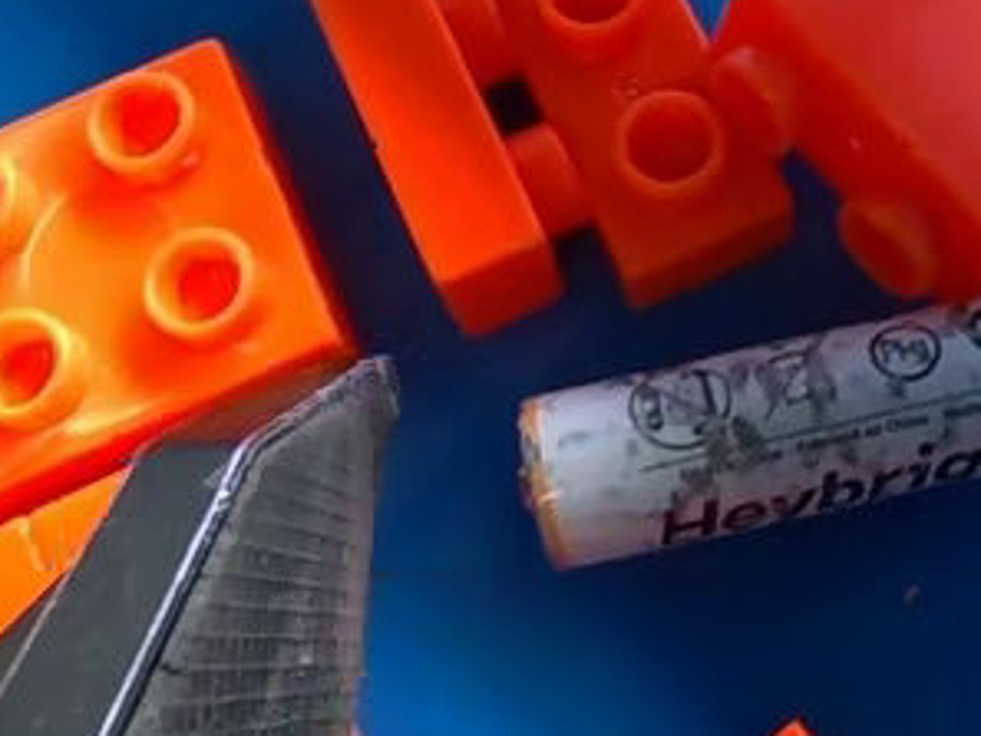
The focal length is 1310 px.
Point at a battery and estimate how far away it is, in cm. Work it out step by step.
Position in the image: (791, 430)
Edges: (813, 333), (853, 507)
Size in pixels = sqrt((853 - 813)^2 + (507 - 333)^2) = 179 px
True size ≈ 1.4 cm
Depth = focal length * true size / size in pixels = 1310 * 1.4 / 179 = 10.2 cm
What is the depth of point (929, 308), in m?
0.113
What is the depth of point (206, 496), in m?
0.071
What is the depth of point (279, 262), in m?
0.108
